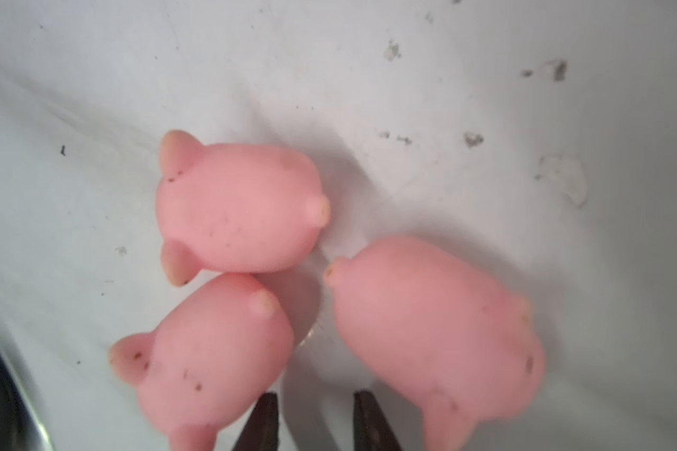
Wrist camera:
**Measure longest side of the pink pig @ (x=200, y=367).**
About 4.0 cm.

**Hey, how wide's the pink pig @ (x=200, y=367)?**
About 2.8 cm.

